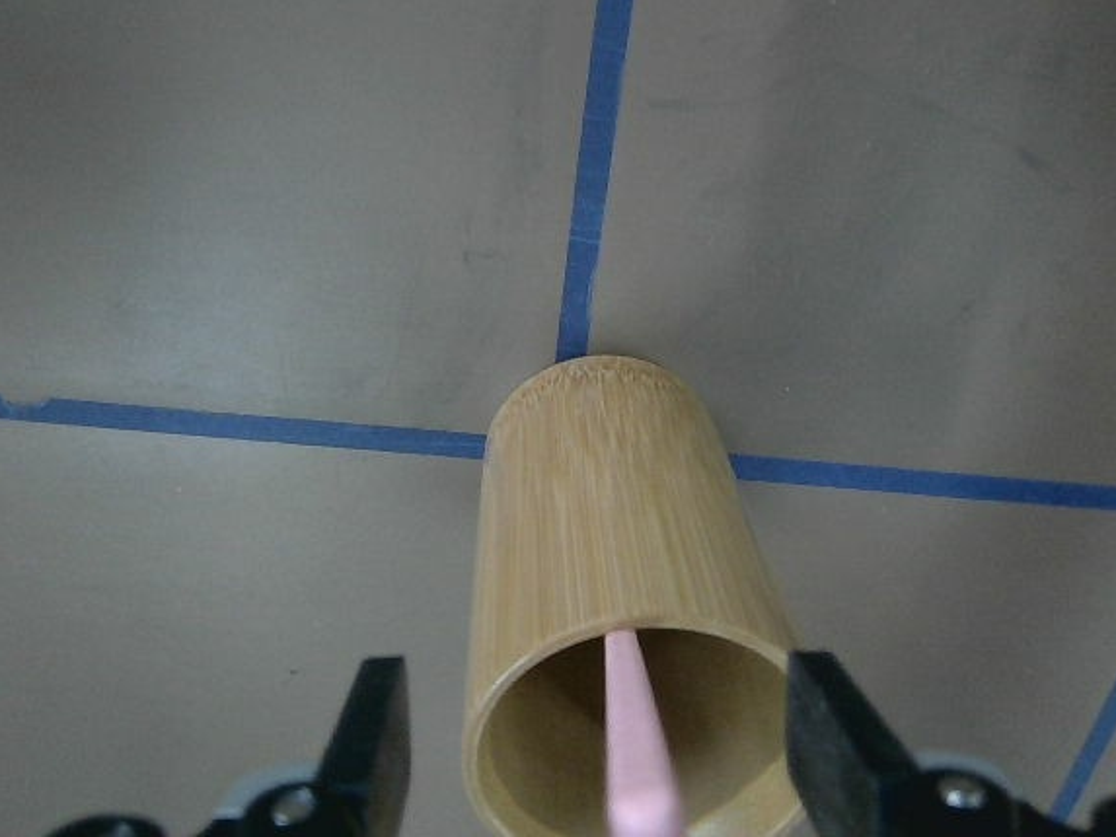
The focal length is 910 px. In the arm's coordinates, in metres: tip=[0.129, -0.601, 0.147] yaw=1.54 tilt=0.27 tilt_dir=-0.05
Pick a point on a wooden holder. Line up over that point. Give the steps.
Wooden holder: at (612, 524)
Where the gripper would land: (583, 572)
Error right in the image: about 0.007 m
Error up in the image: about 0.001 m
Image right, in the arm's axes = (cos(yaw), sin(yaw)) = (cos(1.54), sin(1.54)) = (0.031, 1.000)
Image up, in the arm's axes = (-sin(yaw), cos(yaw)) = (-1.000, 0.031)
Move = error right * image right + error up * image up = 0.007 * (0.031, 1.000) + 0.001 * (-1.000, 0.031) = (-0.001, 0.007) m
Goal = tip + move = (0.129, -0.601) + (-0.001, 0.007) = (0.128, -0.594) m
Distance to move = sqrt((-0.001)^2 + 0.007^2) = 0.007 m
Lined up to begin with (within 0.02 m)? 0.007 < 0.02, so yes
